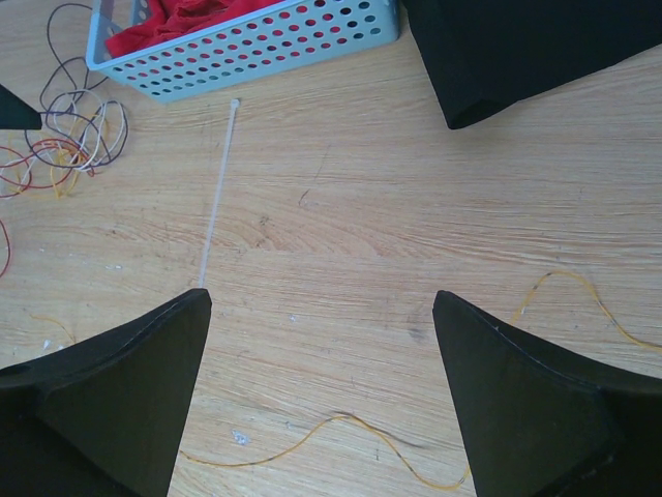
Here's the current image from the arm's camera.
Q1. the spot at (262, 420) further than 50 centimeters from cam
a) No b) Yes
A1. a

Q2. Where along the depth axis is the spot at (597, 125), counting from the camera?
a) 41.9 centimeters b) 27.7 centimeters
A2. b

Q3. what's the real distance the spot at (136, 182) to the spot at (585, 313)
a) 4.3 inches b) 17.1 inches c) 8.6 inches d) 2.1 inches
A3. b

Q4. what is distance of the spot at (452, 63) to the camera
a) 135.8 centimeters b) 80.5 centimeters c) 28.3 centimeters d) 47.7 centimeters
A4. c

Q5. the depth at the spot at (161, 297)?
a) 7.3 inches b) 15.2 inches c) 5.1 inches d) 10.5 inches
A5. b

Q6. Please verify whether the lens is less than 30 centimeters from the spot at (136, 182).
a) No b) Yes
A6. a

